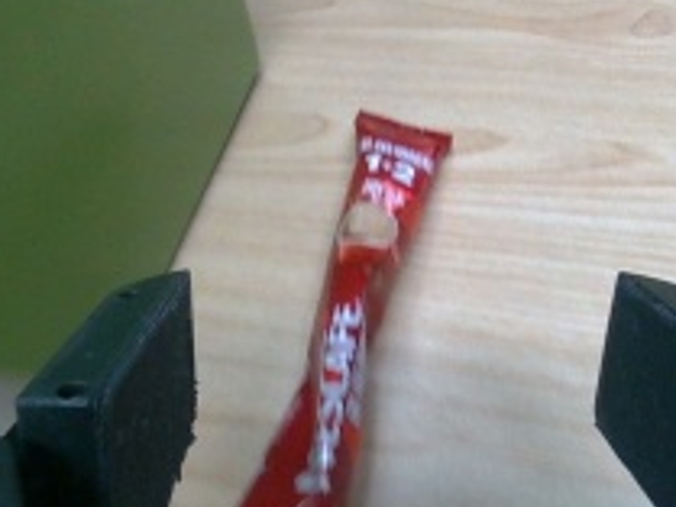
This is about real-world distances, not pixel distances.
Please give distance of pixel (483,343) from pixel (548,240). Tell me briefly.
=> Straight-line distance, pixel (483,343) to pixel (548,240): 3.4 cm.
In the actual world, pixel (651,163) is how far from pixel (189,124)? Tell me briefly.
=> Pixel (651,163) and pixel (189,124) sit about 12.1 cm from each other.
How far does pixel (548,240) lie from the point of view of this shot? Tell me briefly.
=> Pixel (548,240) lies at roughly 17.3 cm from the camera.
